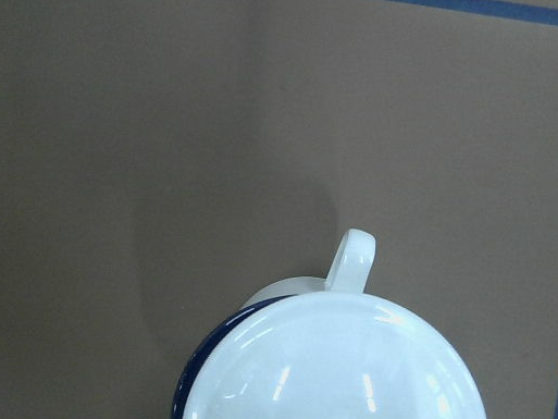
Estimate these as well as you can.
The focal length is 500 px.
point <517, 73> distance from lens (centimetres): 28.6
the white lid @ <332, 380> → point <190, 146> length (centimetres): 17.1
d(point <517, 73>, point <36, 304>) (centimetres): 30.9
